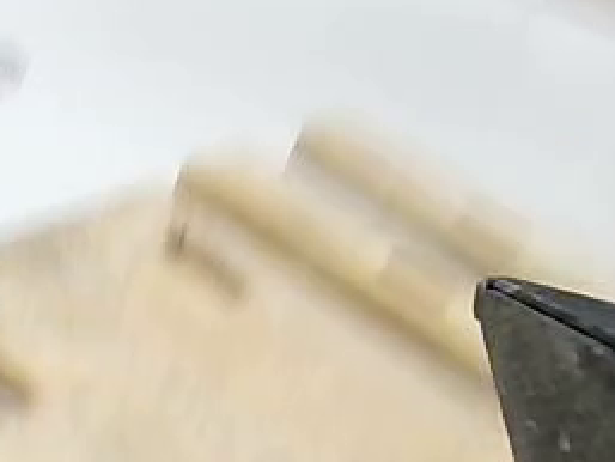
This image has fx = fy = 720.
Pick the nearer of the surface at (434, 245) and the surface at (218, 326).
The surface at (218, 326).
Pick the nearer of the surface at (580, 355) and the surface at (379, 266).
The surface at (580, 355).
Pick the nearer of the surface at (355, 338) and the surface at (197, 388).
The surface at (197, 388).
What's the 3D distance the surface at (197, 388) to the surface at (580, 355)?
14.6 cm.
